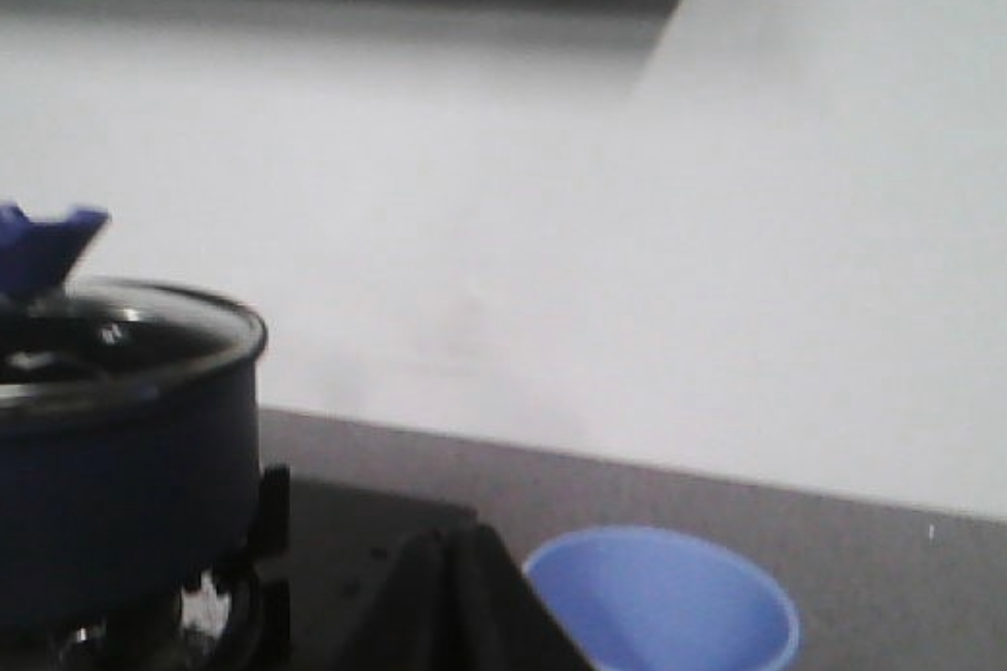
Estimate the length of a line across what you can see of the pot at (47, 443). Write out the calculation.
Real size ≈ 14.2 cm
Edges: (48, 223), (48, 627)
Size in the image = 627 − 223 = 404 px
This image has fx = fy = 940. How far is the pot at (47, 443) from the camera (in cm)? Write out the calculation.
Distance = focal length × real size / size in the image = 940 × 14.2 / 404 = 33.0 cm
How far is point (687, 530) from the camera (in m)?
0.538
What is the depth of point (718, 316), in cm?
58.6
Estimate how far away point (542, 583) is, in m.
0.322
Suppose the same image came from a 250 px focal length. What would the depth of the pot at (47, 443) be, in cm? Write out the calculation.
Distance = focal length × real size / size in the image = 250 × 14.2 / 404 = 8.8 cm
